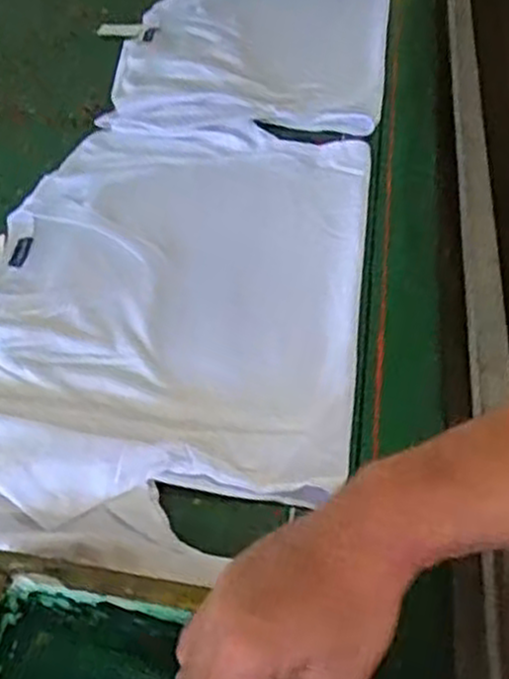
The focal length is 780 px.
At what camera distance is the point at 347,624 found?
0.397 metres

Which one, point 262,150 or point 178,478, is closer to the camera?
point 178,478

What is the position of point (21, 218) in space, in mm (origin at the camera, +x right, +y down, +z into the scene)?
(-261, -135, 871)

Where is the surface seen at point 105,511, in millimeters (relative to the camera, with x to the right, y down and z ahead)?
(-116, 133, 621)

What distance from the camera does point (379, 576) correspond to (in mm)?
401

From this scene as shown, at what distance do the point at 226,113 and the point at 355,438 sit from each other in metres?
0.525

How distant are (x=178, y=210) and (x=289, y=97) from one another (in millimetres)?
308

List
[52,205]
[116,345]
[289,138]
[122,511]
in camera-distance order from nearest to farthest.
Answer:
[122,511] → [116,345] → [52,205] → [289,138]

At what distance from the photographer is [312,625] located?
0.394 meters

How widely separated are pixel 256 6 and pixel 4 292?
2.328 feet

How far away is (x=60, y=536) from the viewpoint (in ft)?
1.939

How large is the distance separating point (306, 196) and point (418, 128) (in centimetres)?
23.9

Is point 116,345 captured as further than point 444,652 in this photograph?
Yes

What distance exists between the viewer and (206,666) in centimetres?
41.3

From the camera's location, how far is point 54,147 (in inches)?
39.09

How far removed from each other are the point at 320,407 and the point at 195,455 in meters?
0.120

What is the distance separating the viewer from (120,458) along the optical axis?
626 millimetres

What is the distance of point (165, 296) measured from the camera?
0.789 m

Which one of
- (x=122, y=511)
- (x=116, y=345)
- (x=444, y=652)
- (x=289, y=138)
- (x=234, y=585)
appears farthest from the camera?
(x=289, y=138)

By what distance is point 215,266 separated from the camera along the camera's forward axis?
2.681ft

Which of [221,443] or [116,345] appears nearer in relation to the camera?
[221,443]

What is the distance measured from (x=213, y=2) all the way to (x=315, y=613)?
1.091 meters

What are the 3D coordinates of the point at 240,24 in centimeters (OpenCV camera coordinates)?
(-2.2, -49.1, 118.3)
